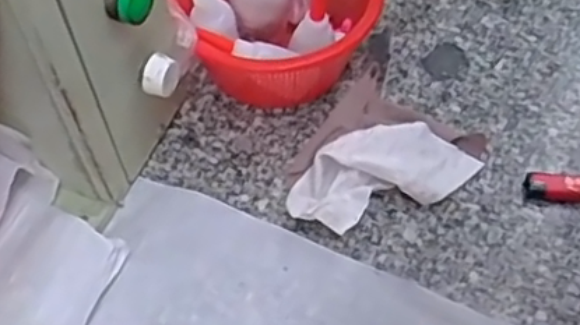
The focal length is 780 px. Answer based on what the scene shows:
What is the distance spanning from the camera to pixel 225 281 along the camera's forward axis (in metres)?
0.496

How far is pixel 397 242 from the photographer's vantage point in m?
0.509

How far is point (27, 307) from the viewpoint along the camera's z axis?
18.41 inches

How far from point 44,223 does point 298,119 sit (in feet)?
0.625

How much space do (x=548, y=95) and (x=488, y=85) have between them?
0.147 ft

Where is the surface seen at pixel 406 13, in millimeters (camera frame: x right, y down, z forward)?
(93, -119, 629)

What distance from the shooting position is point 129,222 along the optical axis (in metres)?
0.520

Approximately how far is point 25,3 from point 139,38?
0.350 feet

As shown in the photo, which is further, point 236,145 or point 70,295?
point 236,145

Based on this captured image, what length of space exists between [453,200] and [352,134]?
0.269 feet

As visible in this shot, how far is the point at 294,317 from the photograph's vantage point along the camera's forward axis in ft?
1.572

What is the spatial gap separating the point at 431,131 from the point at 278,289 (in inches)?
6.04

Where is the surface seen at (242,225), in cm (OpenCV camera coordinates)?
(-3.1, 4.1, 51.2)

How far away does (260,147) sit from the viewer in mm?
558

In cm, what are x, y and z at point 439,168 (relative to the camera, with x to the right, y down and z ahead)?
(10.2, 0.4, 52.8)

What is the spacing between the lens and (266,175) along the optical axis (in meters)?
0.543

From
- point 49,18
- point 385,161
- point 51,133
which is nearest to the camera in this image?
point 49,18

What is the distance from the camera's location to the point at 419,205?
0.523 metres

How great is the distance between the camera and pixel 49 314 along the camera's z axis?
467mm

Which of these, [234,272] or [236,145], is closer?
[234,272]

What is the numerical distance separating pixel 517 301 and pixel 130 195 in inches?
10.46

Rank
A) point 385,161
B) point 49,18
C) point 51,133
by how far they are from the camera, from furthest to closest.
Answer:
point 385,161
point 51,133
point 49,18
